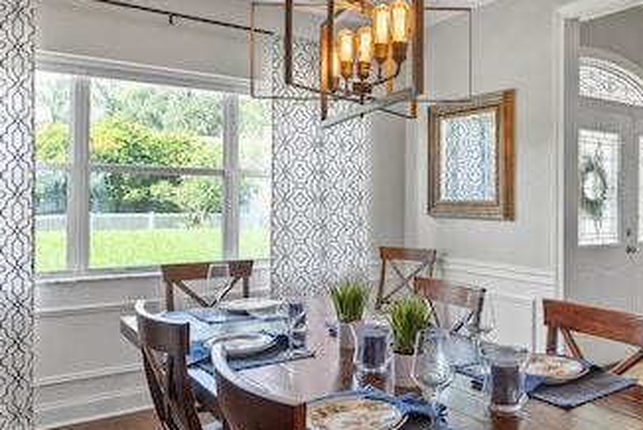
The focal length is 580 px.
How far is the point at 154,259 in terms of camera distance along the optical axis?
408 centimetres

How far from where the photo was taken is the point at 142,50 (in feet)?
12.8

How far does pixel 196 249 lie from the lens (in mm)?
4187

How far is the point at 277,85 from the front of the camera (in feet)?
13.9

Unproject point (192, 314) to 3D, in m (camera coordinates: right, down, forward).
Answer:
(-0.56, 0.45, 2.88)

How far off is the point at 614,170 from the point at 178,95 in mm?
3293

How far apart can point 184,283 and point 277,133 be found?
1.21 m

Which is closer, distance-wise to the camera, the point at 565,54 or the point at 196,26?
the point at 565,54

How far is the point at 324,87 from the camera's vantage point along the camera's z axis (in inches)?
88.8

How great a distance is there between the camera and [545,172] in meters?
3.55

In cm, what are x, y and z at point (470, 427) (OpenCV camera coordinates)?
(38, 53, 145)

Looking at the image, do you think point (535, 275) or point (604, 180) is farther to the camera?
point (604, 180)

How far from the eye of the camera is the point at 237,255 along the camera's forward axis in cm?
432

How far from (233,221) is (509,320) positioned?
203 cm

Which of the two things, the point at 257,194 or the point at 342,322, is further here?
the point at 257,194

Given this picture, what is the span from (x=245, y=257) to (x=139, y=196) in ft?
2.65

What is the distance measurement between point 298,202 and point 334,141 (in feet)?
1.73

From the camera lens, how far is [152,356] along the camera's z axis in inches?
77.6

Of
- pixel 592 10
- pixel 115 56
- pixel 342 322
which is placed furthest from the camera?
pixel 115 56

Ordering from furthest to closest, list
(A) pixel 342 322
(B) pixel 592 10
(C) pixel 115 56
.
(C) pixel 115 56
(B) pixel 592 10
(A) pixel 342 322

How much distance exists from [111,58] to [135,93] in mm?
267

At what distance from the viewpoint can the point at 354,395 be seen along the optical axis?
165 centimetres

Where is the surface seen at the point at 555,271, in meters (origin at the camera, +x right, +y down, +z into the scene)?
(1.47, 0.35, 3.47)
